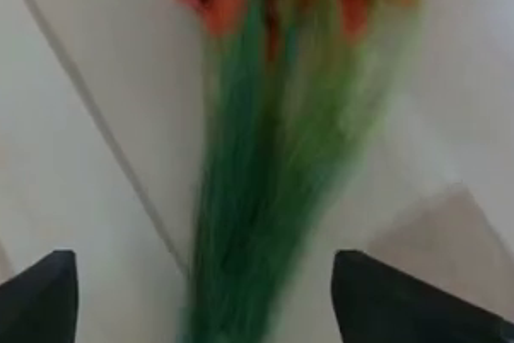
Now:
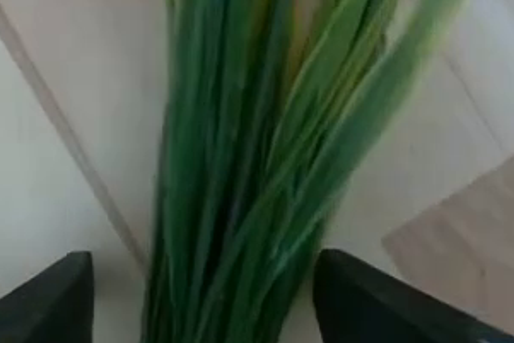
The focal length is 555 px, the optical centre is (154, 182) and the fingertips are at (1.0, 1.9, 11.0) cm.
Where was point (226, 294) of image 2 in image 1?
[245, 292]
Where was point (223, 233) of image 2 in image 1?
[246, 254]
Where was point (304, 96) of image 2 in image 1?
[295, 169]
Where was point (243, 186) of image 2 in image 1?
[259, 224]
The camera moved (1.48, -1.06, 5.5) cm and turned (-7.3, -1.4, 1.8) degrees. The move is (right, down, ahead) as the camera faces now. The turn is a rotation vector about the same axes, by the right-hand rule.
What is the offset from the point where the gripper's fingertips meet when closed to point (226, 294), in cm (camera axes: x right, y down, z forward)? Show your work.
Match in image 1: (245, 292)
Lens distortion: small
Without the rotation = (245, 292) rotated by (7.3, 1.4, -1.8) degrees = (260, 217)
Parallax in y = 217 - 294 = -77 px
Pixels from centre = 217 - 182 = 35 px
Depth = (focal length × move down - pixels from centre × move ahead) / parallax = (555 × (-1.06) - 35 × 5.5) / (-77) = (-588.3 - 192.5) / (-77) = -780.8 / (-77) = 10.1 cm
Right of the camera = (x - centre x) × depth / focal length = (226 - 154) × 10.1 / 555 = 1.3 cm
Down from the camera = (y - centre y) × depth / focal length = (294 - 182) × 10.1 / 555 = 2.0 cm
From the fingertips = (right, down, depth) - fingertips = (1.3, 2.0, 10.1) - (1.0, 1.9, 11.0) = (0.3, 0.1, -0.9) cm
Is that point where the fingertips would close? yes
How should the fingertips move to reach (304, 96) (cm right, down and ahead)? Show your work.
Match in image 1: (295, 169)
Lens distortion: small
Without the rotation = (295, 169) rotated by (7.3, 1.4, -1.8) degrees = (310, 93)
Parallax in x = 310 - 304 = 6 px, too small to triangulate
Depth by eye ≈ 9.7 cm
Right of the camera = (x - centre x) × depth / focal length = (304 - 154) × 9.7 / 555 = 2.6 cm
Down from the camera = (y - centre y) × depth / focal length = (96 - 182) × 9.7 / 555 = -1.5 cm
From the fingertips = (right, down, depth) - fingertips = (2.6, -1.5, 9.7) - (1.0, 1.9, 11.0) = (1.6, -3.4, -1.3) cm
Is that point where the fingertips would close? no
